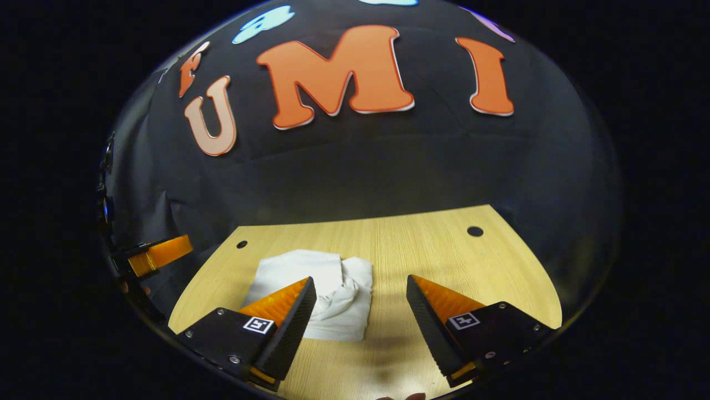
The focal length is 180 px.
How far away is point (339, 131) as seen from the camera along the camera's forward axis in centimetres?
41.5

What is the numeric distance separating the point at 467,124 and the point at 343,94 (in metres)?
0.327

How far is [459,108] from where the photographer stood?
1.084 feet

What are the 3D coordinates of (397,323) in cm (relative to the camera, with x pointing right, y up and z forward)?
(8.1, -26.5, 26.9)

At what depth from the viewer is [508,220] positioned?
530 mm

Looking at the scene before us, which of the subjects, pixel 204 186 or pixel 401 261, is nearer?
pixel 401 261

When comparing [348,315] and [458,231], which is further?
[458,231]

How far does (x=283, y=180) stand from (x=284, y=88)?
0.318 metres

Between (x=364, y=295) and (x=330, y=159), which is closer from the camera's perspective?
(x=364, y=295)

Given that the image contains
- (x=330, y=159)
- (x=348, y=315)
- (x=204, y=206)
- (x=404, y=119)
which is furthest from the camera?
(x=204, y=206)

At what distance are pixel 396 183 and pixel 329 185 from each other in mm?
204

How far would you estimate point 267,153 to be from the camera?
1.526 ft

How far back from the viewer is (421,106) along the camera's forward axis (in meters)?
0.347

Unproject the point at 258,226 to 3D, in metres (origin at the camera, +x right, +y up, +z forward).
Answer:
(-0.429, -0.109, 0.690)

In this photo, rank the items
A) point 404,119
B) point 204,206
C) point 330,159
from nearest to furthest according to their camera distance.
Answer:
point 404,119, point 330,159, point 204,206

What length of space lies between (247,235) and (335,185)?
0.478m

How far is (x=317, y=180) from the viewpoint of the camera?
0.524 meters

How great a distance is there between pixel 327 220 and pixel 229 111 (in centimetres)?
54.9

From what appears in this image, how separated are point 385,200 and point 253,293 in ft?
1.653

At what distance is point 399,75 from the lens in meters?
0.298

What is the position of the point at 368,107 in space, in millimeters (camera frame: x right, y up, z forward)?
(28, 260, 364)

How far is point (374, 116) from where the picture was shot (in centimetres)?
38.0

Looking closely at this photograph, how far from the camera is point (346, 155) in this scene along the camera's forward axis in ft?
1.516
